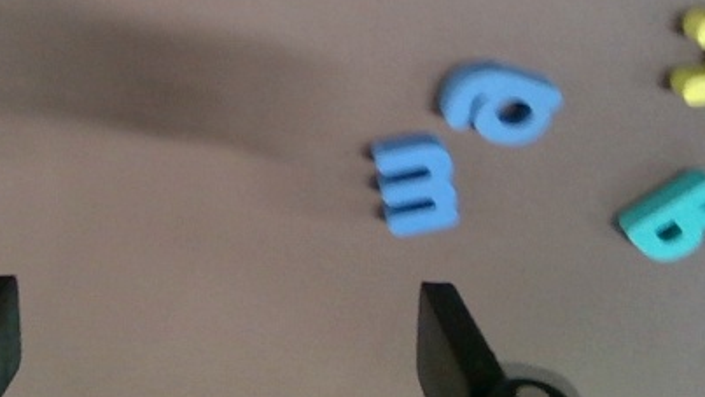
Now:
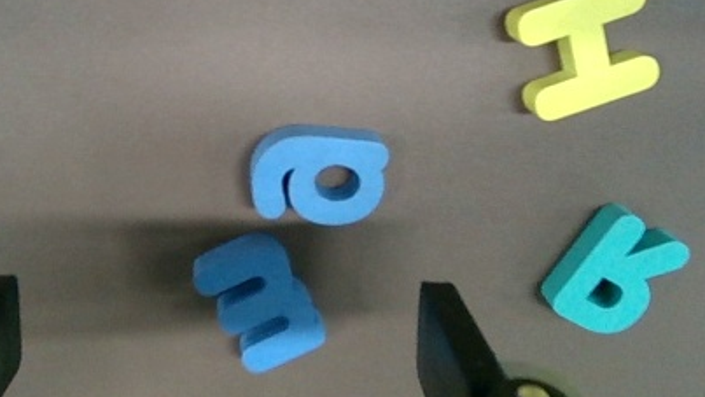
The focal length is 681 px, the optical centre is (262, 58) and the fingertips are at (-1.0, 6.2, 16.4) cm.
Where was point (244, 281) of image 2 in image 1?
[413, 168]
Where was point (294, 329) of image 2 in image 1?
[437, 211]
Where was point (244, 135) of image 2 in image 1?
[451, 56]
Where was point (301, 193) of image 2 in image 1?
[483, 113]
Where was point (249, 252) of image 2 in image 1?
[424, 150]
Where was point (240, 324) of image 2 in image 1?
[396, 198]
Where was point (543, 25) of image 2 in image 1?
out of view
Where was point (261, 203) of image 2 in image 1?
[449, 113]
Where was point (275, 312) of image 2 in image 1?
[427, 195]
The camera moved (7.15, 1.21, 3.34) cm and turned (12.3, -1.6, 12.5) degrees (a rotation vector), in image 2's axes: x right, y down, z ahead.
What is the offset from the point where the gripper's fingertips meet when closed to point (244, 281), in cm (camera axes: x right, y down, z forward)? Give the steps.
Match in image 1: (413, 168)
Lens distortion: small
With the camera's turn undone = (413, 168) rotated by (-12.3, 1.6, -12.5) degrees = (480, 285)
Disparity in x = 480 − 244 = 236 px
Pixels from centre = 480 − 262 = 218 px
Depth = (focal length × move right − pixels from centre × move ahead) ÷ disparity = (681 × 7.15 − 218 × 3.34) ÷ 236 = (4869.15 − 728.12) ÷ 236 = 4141.03 ÷ 236 = 17.5 cm
Right of the camera = (x − centre x) × depth ÷ focal length = (244 − 262) × 17.5 ÷ 681 = -0.5 cm
Down from the camera = (y − centre y) × depth ÷ focal length = (281 − 58) × 17.5 ÷ 681 = 5.7 cm
From the fingertips = (right, down, depth) − fingertips = (-0.5, 5.7, 17.5) − (-1.0, 6.2, 16.4) = (0.5, -0.5, 1.1) cm
Between the fingers? maybe
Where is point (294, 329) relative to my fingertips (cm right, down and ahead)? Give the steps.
Match in image 1: (437, 211)
Lens distortion: small
With the camera's turn undone = (437, 211) rotated by (-12.3, 1.6, -12.5) degrees = (518, 327)
Disparity in x = 518 − 294 = 224 px
Pixels from centre = 518 − 262 = 256 px
Depth = (focal length × move right − pixels from centre × move ahead) ÷ disparity = (681 × 7.15 − 256 × 3.34) ÷ 224 = (4869.15 − 855.04) ÷ 224 = 4014.11 ÷ 224 = 17.9 cm
Right of the camera = (x − centre x) × depth ÷ focal length = (294 − 262) × 17.9 ÷ 681 = 0.8 cm
Down from the camera = (y − centre y) × depth ÷ focal length = (329 − 58) × 17.9 ÷ 681 = 7.1 cm
From the fingertips = (right, down, depth) − fingertips = (0.8, 7.1, 17.9) − (-1.0, 6.2, 16.4) = (1.8, 0.9, 1.5) cm
Between the fingers? maybe
